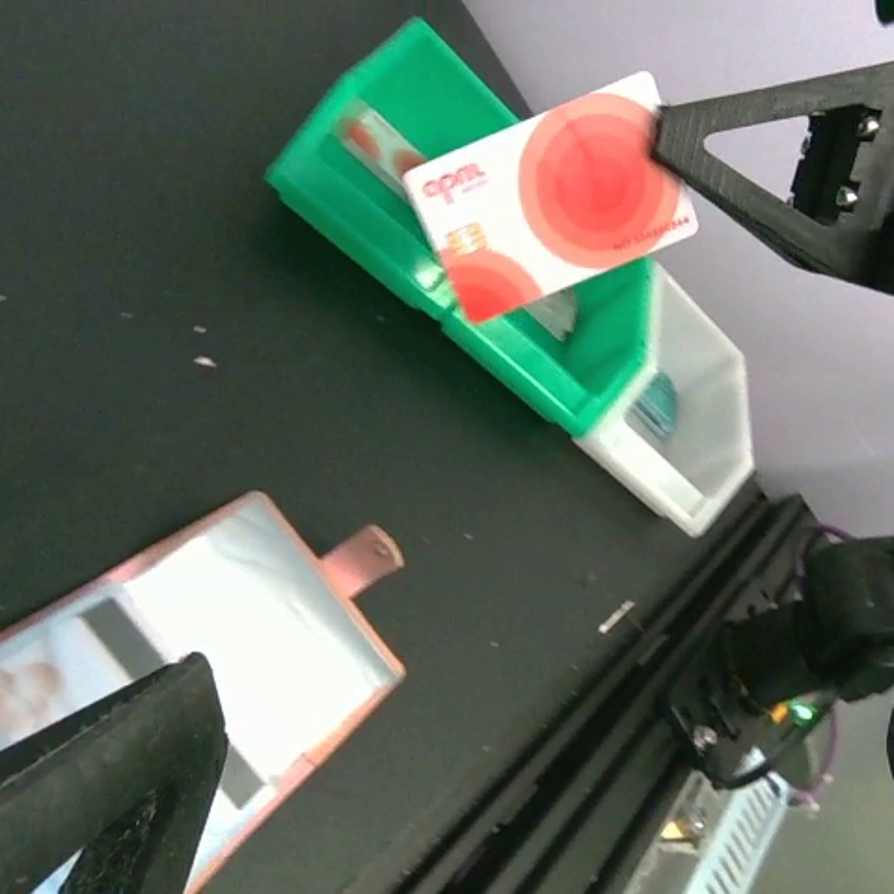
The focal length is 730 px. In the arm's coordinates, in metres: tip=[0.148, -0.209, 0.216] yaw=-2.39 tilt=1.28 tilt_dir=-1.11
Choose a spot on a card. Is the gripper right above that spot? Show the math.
Card: at (554, 200)
Spot straight below the gripper: below the image
Error right in the image ≈ 0.019 m
Error up in the image ≈ 0.178 m
Image right, in the arm's axes = (cos(yaw), sin(yaw)) = (cos(-2.39), sin(-2.39)) = (-0.731, -0.683)
Image up, in the arm's axes = (-sin(yaw), cos(yaw)) = (0.683, -0.731)
Move = error right * image right + error up * image up = 0.019 * (-0.731, -0.683) + 0.178 * (0.683, -0.731) = (0.108, -0.143) m
New position = tip + move = (0.148, -0.209) + (0.108, -0.143) = (0.256, -0.352) m
Distance to move = sqrt(0.108^2 + (-0.143)^2) = 0.179 m
Lined up (within 0.02 m)? 0.179 >= 0.02, so no
